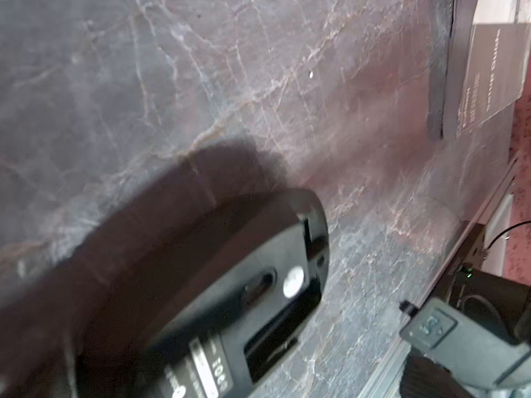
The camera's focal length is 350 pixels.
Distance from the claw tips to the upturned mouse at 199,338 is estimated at 14mm.
